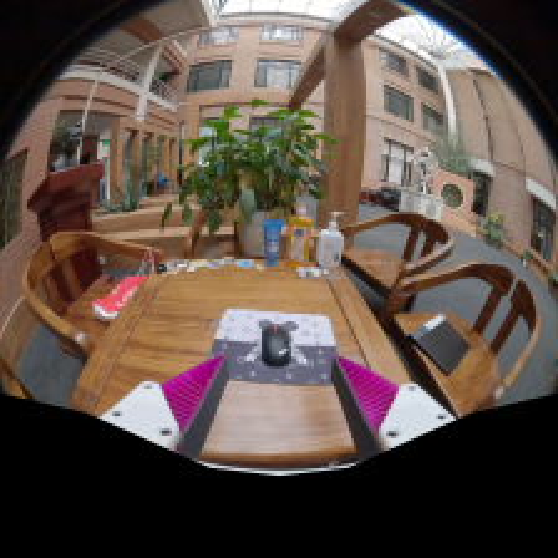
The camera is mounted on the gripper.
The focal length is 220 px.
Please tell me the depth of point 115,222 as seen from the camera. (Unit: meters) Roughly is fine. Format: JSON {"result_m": 1.95}
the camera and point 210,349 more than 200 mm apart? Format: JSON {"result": true}
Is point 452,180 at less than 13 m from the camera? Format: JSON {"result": true}
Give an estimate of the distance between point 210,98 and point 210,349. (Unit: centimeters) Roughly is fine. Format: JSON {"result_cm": 515}
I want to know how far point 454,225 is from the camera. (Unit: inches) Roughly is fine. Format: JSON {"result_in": 200}
